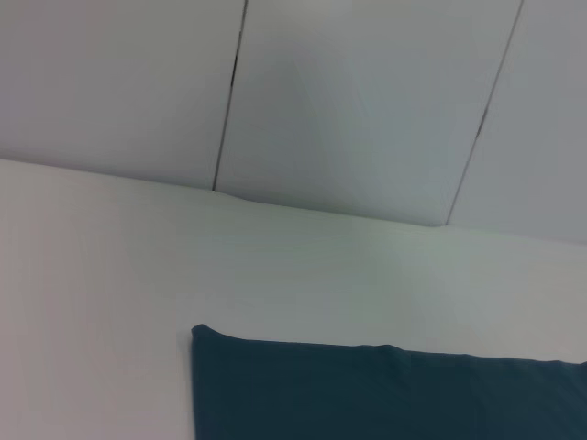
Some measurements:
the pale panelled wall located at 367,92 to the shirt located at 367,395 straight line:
509 millimetres
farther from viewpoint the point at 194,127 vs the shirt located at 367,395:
The point at 194,127
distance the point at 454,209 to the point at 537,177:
150 millimetres
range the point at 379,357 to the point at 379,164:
435 millimetres
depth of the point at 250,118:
814 millimetres
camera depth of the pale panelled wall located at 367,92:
832 millimetres
